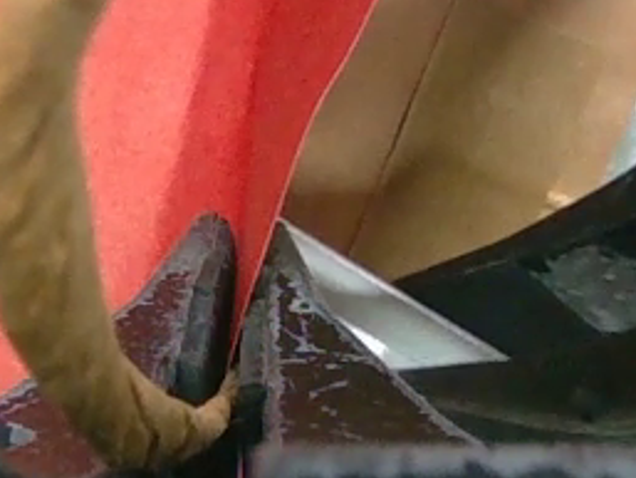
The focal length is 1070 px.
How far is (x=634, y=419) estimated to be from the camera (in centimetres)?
17.0

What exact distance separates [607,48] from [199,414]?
20.5 centimetres

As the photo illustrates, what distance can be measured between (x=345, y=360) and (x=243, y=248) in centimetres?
3.9

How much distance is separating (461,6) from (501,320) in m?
0.085

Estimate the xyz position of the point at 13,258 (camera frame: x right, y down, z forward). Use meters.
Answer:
(-0.018, 0.001, 0.064)

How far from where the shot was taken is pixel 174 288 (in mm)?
113

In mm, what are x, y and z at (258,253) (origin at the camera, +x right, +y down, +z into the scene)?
(-7, 1, 125)

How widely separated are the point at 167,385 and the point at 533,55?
0.654 feet

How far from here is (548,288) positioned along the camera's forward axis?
220mm

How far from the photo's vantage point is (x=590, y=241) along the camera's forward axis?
206mm

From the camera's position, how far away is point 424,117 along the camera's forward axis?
274 millimetres

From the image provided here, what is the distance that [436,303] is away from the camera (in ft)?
0.774

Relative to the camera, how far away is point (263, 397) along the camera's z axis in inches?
3.42

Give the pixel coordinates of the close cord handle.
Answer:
[28,125]

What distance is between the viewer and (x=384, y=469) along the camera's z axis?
0.035m
